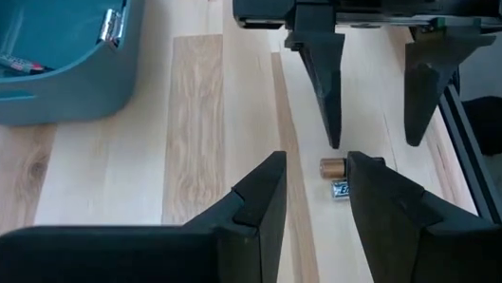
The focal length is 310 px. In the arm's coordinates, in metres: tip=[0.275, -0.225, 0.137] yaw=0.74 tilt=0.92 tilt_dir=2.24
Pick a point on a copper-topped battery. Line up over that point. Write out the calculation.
Copper-topped battery: at (333, 172)
Going straight down, the gripper lands at: (285, 239)
Error right in the picture: about 0.035 m
Error up in the picture: about 0.045 m
Picture right, in the arm's axes = (cos(yaw), sin(yaw)) = (cos(0.74), sin(0.74)) = (0.738, 0.674)
Picture up, in the arm's axes = (-sin(yaw), cos(yaw)) = (-0.674, 0.738)
Move = error right * picture right + error up * picture up = 0.035 * (0.738, 0.674) + 0.045 * (-0.674, 0.738) = (-0.004, 0.057) m
Target = tip + move = (0.275, -0.225) + (-0.004, 0.057) = (0.271, -0.168) m
Distance to move = sqrt((-0.004)^2 + 0.057^2) = 0.057 m
Lined up to begin with (within 0.02 m)? 0.057 >= 0.02, so no
